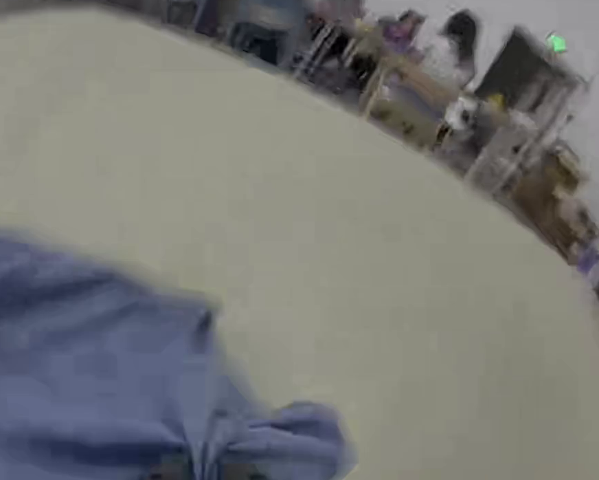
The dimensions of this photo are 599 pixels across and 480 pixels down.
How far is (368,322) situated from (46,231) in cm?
29.4

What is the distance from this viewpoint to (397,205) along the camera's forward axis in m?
0.66

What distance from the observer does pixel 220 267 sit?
1.049 feet

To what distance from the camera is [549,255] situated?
119.6 centimetres

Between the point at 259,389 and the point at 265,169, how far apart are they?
12.80 inches

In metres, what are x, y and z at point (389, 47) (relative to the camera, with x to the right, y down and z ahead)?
(0.795, -1.562, 2.966)

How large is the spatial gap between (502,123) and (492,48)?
317.5 cm

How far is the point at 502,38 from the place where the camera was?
15.946 feet

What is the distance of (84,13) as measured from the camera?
0.91 m

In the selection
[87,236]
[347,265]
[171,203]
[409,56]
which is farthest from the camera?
[409,56]

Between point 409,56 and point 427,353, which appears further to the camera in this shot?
point 409,56

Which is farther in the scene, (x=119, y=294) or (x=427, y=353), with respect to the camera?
(x=427, y=353)

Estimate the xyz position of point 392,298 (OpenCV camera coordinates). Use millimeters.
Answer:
(103, 61, 422)

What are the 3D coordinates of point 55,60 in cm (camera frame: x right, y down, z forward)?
(-38.2, -31.6, 52.2)

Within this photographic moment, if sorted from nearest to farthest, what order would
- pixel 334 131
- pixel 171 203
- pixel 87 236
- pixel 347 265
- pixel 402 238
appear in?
pixel 87 236
pixel 171 203
pixel 347 265
pixel 402 238
pixel 334 131

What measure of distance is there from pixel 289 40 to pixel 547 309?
2.53 m

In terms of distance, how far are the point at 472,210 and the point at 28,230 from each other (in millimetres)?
969

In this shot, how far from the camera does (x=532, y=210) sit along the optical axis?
5103 millimetres

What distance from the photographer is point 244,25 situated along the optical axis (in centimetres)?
259.9

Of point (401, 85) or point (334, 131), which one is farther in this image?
point (401, 85)

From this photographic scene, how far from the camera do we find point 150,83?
1.936 feet

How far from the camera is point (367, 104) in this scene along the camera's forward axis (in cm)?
264.5

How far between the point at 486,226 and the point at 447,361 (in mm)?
634
